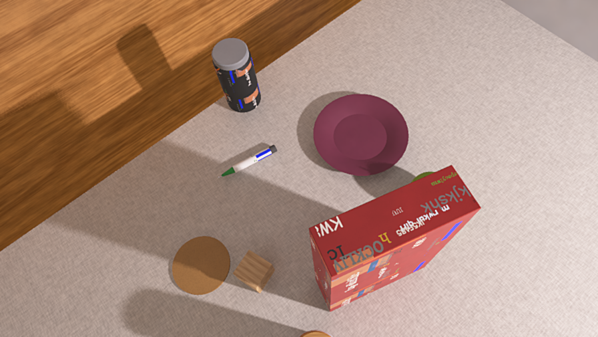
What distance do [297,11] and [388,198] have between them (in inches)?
35.98

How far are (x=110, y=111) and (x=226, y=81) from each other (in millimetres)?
409

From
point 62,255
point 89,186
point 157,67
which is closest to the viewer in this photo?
point 62,255

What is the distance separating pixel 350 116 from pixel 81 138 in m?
0.652

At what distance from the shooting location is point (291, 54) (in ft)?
2.977

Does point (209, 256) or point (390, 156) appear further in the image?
point (390, 156)

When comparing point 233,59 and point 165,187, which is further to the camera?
point 165,187

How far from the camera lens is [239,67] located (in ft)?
2.385

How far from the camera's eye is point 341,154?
0.786m

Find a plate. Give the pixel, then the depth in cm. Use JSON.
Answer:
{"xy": [360, 134], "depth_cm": 80.4}

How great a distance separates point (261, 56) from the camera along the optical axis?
4.066 feet

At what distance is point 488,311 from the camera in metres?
0.655

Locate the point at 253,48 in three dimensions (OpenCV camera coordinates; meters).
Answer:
(-0.130, -0.346, 1.189)

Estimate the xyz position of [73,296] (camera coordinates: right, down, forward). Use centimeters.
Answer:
(-38.6, 21.9, 70.7)

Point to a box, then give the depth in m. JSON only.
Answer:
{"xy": [388, 236], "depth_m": 0.424}

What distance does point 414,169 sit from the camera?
769 mm

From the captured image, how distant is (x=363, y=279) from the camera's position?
51.7cm

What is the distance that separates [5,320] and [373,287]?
0.618 meters

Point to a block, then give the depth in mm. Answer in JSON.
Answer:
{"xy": [254, 271], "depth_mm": 660}

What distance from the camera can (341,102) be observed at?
2.711 ft

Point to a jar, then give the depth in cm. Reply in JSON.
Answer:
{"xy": [236, 74], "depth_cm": 73.4}
